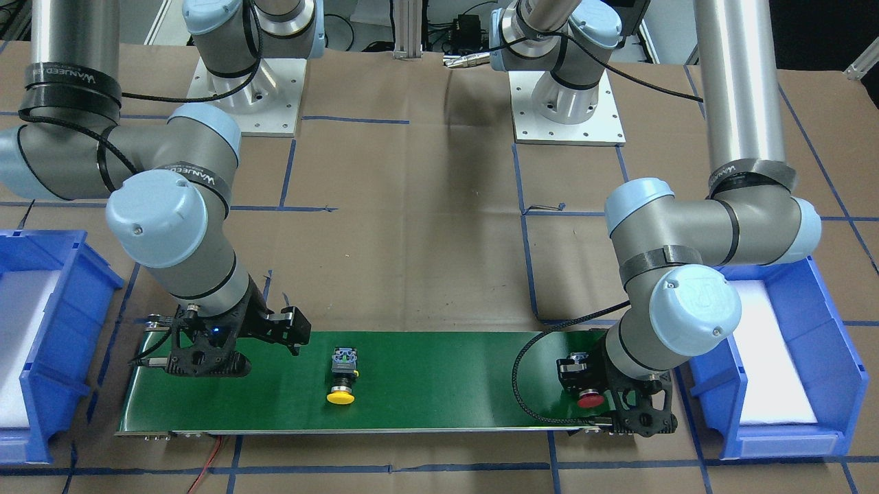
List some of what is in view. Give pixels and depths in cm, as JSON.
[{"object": "aluminium frame post", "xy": [408, 14], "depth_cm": 108.8}, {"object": "red black wire pair", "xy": [219, 440], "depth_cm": 73.4}]
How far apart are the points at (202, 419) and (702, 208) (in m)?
0.710
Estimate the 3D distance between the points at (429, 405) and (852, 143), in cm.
118.4
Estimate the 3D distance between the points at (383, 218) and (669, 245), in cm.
59.2
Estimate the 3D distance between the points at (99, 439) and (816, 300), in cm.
115.8
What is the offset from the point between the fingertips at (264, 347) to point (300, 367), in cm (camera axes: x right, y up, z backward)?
3.1, -4.4, -6.7
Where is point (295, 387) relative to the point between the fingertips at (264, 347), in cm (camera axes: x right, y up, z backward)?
2.9, -7.0, -4.9
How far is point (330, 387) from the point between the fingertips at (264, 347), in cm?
11.7
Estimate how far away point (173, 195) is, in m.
0.410
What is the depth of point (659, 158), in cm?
108.4
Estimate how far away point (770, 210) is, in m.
0.505
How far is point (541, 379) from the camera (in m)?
0.746
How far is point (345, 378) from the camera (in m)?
0.713
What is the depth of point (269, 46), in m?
0.933
